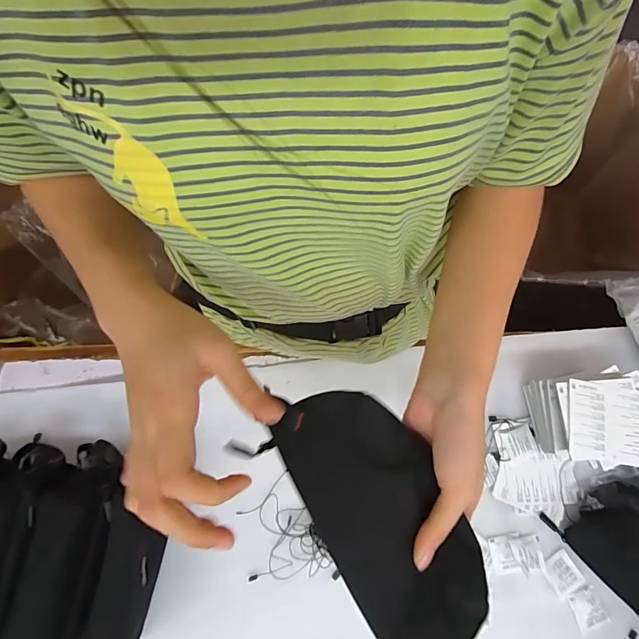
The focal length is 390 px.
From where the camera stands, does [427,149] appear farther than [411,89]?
Yes

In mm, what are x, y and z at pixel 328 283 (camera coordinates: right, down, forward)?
(9, -31, 320)

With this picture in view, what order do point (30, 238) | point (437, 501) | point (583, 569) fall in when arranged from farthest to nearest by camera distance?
point (30, 238) > point (583, 569) > point (437, 501)

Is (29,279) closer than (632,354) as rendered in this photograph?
No

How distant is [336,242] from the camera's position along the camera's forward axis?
274mm

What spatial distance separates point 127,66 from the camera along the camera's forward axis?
19.0 centimetres

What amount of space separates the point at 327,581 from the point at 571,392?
38.1 centimetres

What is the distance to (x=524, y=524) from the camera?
48.9 centimetres

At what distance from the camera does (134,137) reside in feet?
0.69

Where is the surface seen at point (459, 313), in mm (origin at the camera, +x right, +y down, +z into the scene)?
(113, -6, 305)

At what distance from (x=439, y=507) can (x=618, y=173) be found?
115.6 centimetres

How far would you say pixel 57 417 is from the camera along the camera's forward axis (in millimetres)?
564

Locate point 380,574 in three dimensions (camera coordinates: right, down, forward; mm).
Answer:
(42, 172, 269)

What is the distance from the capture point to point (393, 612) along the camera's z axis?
0.864ft

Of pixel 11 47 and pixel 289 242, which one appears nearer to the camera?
pixel 11 47

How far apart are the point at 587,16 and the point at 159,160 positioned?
9.12 inches

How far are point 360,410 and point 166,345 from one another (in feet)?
0.44

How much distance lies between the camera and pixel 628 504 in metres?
0.46

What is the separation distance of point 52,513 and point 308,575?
292 mm

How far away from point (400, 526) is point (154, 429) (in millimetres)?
175

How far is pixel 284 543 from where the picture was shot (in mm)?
502

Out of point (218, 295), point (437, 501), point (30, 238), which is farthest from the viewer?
point (30, 238)

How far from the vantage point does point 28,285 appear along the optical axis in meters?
1.15
